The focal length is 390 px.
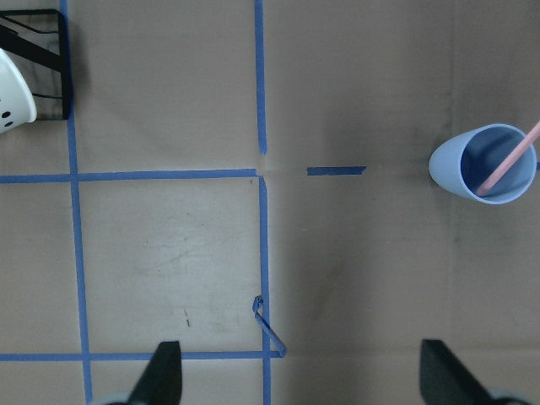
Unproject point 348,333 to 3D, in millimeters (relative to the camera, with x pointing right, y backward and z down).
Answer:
(97, -509, 172)

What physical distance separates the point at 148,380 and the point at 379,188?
16.43 inches

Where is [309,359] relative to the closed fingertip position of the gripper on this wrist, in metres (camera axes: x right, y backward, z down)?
(0.035, -0.352, 0.148)

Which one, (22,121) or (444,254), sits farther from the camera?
(444,254)

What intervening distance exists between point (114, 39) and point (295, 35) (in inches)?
8.79

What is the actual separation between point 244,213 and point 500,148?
0.983 feet

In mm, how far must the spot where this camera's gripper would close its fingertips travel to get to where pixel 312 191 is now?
342

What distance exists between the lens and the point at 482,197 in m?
0.418

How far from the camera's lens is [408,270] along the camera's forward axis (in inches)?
19.66

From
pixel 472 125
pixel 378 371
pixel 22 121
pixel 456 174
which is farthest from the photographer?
pixel 378 371

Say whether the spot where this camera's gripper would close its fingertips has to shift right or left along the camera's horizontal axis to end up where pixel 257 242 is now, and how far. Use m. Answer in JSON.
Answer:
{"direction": "left", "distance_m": 0.032}

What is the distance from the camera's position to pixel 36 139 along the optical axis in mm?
493

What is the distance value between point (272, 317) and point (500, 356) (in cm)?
30.3

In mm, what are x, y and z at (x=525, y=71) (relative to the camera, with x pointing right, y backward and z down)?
(307, -474, -160)

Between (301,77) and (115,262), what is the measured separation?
335 millimetres

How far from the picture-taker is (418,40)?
47.3 centimetres

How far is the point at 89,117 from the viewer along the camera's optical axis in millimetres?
489

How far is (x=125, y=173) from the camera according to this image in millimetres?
495

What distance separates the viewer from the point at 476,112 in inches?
18.90

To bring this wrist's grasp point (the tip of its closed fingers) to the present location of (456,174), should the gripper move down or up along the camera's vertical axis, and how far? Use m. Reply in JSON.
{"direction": "up", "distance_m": 0.086}

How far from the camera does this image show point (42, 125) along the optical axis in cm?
49.1

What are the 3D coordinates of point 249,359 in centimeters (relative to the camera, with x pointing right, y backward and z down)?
(-3.2, -51.5, 20.8)

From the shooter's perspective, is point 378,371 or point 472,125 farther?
point 378,371

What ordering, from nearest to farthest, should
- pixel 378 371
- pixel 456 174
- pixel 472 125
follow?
pixel 456 174, pixel 472 125, pixel 378 371

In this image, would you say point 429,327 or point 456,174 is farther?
point 429,327

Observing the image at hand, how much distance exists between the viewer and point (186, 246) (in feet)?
1.647

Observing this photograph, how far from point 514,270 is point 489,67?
25.6 centimetres
